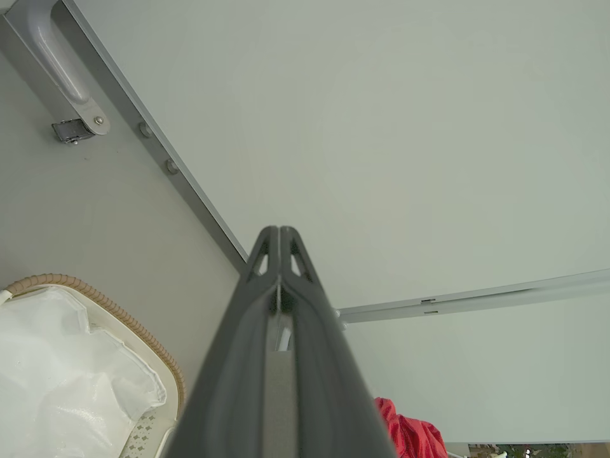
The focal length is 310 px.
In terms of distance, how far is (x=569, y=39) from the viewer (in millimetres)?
449

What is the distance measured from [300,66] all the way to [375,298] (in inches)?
24.69

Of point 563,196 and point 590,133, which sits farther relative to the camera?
point 563,196

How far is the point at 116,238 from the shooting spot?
1.791 ft

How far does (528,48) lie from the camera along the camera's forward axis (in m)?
0.464

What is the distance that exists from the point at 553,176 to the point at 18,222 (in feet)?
2.931

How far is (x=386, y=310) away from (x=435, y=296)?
13.8 centimetres

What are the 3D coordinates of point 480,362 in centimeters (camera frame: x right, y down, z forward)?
(54.2, 41.2, 101.6)

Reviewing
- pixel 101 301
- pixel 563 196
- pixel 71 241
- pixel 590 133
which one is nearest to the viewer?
pixel 101 301

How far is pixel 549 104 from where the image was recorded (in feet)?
1.682

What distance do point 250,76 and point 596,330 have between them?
1065 mm

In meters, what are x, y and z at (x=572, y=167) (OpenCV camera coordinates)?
(0.473, -0.109, 0.580)

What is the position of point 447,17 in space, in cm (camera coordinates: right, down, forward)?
(20.5, -30.4, 44.9)

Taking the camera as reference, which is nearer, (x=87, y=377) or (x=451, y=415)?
(x=87, y=377)

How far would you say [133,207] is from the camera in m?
0.595

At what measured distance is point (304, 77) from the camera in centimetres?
52.1

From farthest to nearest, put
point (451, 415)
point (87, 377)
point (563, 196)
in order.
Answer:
1. point (451, 415)
2. point (563, 196)
3. point (87, 377)

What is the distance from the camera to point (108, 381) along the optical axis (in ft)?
1.348

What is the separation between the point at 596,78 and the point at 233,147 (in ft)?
1.973

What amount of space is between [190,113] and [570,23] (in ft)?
2.006

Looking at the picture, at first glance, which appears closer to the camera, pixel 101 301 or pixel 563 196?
pixel 101 301

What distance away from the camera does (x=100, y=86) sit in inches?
22.72

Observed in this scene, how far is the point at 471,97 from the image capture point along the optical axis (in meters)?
0.520
